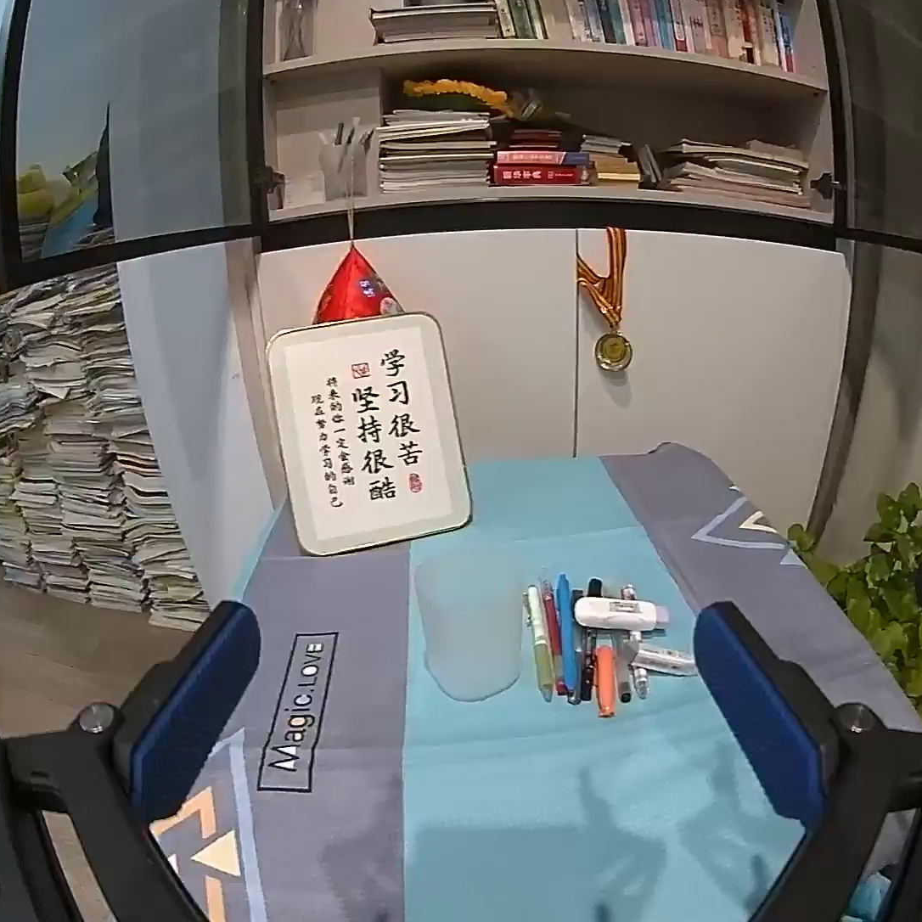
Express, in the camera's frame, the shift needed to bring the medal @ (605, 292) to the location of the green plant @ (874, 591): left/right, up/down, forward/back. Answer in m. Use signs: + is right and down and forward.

0.337, 0.442, -0.235

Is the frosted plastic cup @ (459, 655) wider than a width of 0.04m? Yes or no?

yes

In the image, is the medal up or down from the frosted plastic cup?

up

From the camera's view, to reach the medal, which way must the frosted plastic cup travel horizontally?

right

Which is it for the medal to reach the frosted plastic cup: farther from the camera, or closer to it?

closer

